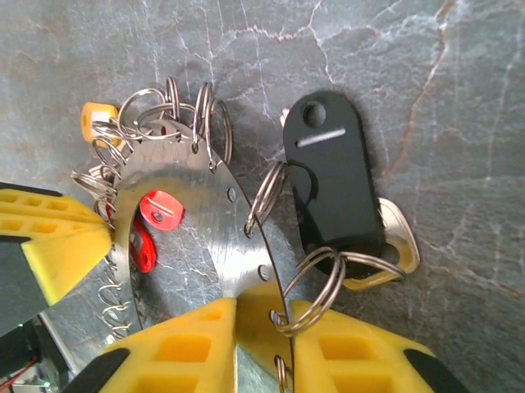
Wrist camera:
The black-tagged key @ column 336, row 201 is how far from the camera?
Approximately 82 mm.
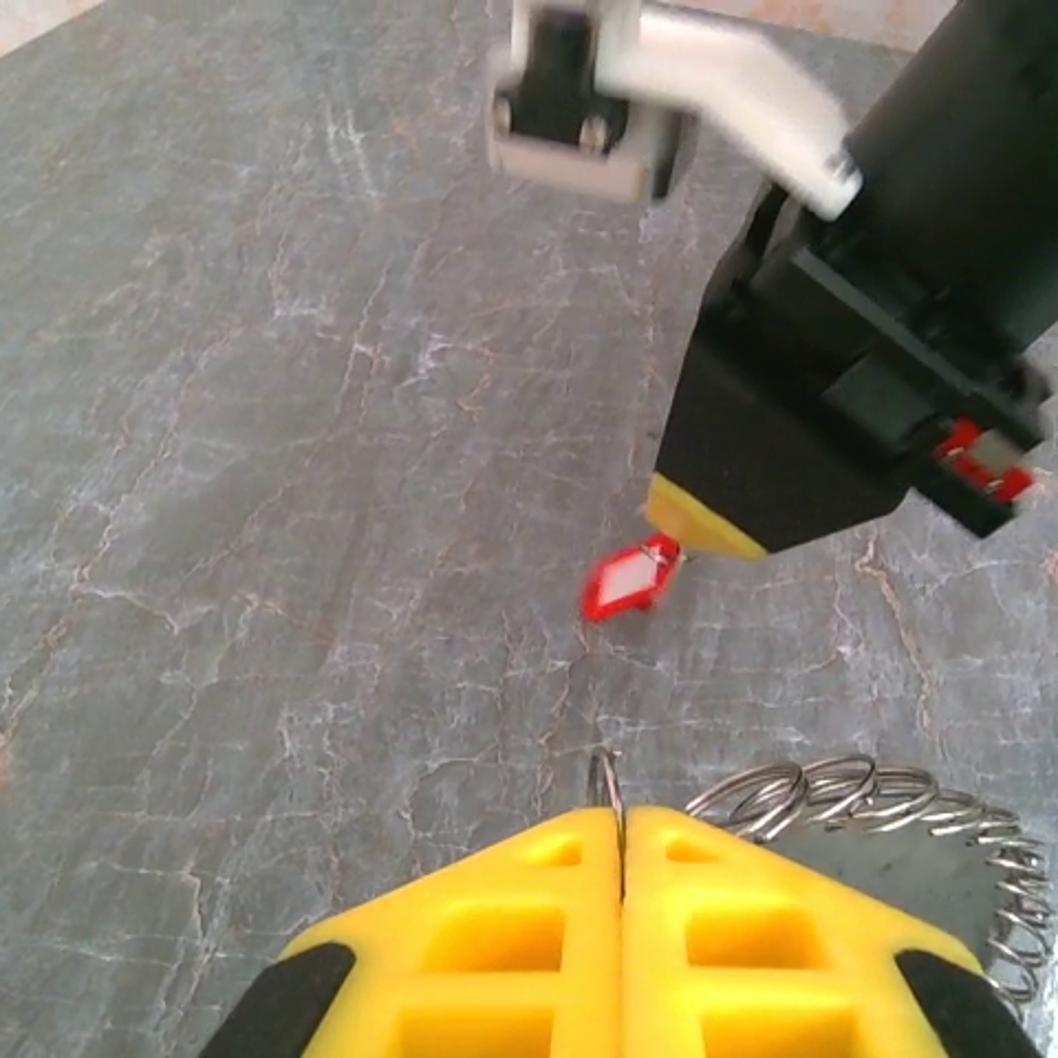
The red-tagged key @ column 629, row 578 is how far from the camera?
Approximately 268 mm.
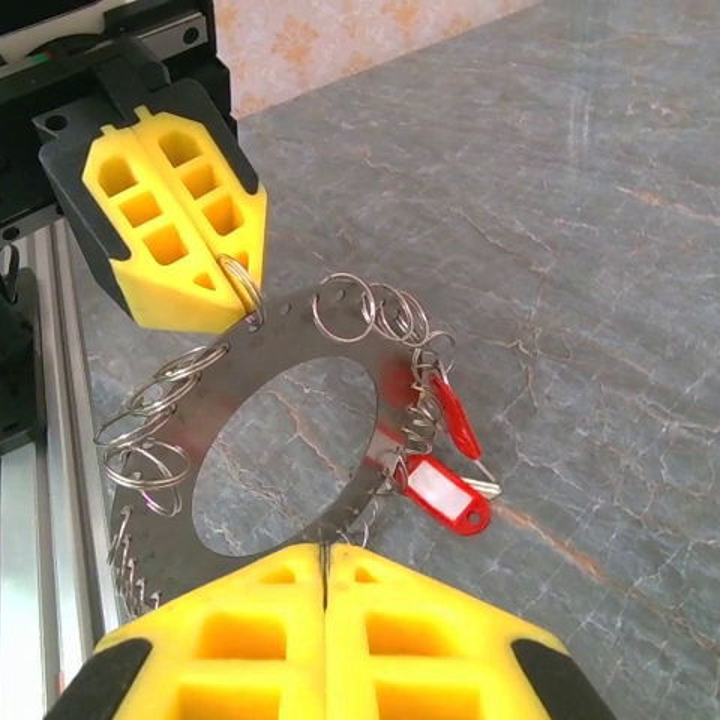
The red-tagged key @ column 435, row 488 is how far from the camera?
Approximately 254 mm.
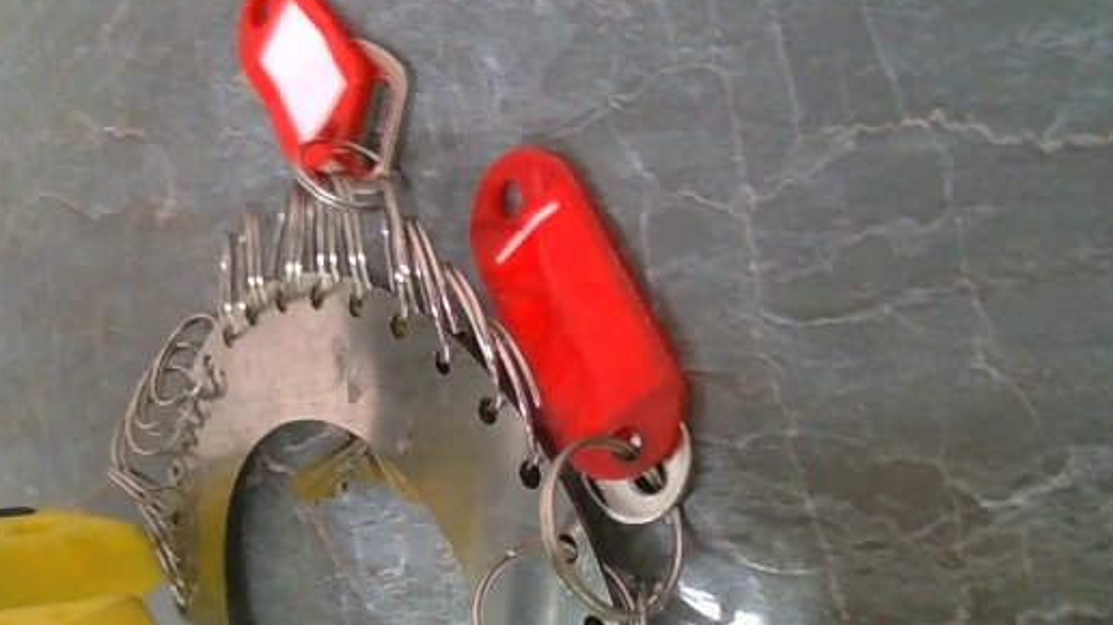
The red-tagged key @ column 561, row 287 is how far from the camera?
Approximately 114 mm.
